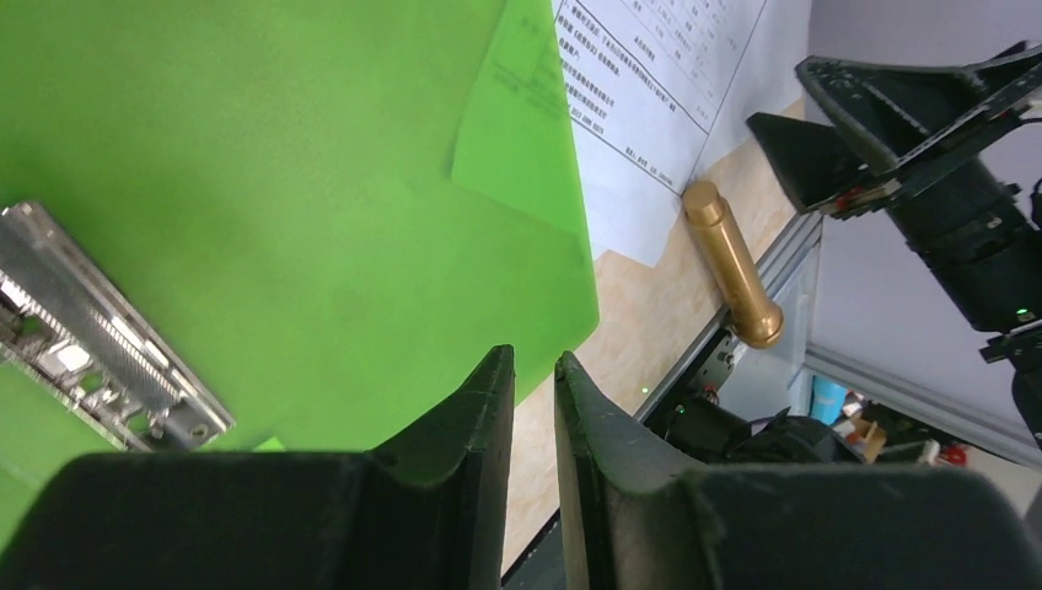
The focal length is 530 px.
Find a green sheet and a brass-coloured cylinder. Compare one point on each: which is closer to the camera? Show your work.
Green sheet: at (236, 144), depth ≈ 17.5 cm
Brass-coloured cylinder: at (757, 316), depth ≈ 48.6 cm
Compare the depths: 17.5 < 48.6
Closer: green sheet
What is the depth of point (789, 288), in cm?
61.6
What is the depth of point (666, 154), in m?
0.352
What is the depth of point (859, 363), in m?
0.728
